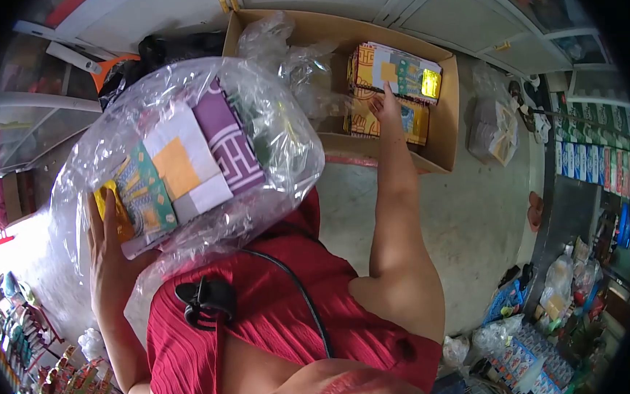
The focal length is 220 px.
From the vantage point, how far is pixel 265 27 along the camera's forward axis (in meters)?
0.471

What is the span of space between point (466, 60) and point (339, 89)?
2.536 ft

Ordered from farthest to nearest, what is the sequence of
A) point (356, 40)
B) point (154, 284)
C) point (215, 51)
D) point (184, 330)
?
point (356, 40) > point (215, 51) > point (154, 284) > point (184, 330)

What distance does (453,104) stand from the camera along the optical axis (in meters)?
0.577

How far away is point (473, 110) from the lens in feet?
2.748

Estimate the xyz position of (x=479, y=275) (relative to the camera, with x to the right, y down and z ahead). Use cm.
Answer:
(104.0, 47.1, 106.3)

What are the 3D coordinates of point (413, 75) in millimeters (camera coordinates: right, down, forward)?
(327, -406, 612)

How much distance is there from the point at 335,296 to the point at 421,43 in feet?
2.494

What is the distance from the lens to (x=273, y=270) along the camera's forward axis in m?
0.219

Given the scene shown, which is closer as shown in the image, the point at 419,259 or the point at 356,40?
the point at 419,259

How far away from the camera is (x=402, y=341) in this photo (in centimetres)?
14.4

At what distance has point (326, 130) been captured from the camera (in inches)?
30.63

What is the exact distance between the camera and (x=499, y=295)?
111.2 cm

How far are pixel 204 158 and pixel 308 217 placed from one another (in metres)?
0.295

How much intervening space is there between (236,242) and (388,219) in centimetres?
21.8

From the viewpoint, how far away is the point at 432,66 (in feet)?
1.953

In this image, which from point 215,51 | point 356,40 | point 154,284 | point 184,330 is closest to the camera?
point 184,330

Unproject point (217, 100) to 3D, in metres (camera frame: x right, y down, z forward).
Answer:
(-0.099, -0.101, 0.199)

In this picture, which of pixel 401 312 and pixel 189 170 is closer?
pixel 401 312

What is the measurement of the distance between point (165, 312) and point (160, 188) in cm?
15.1

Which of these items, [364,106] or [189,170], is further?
[364,106]

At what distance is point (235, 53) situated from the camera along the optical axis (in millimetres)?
511

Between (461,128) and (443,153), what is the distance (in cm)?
43.4
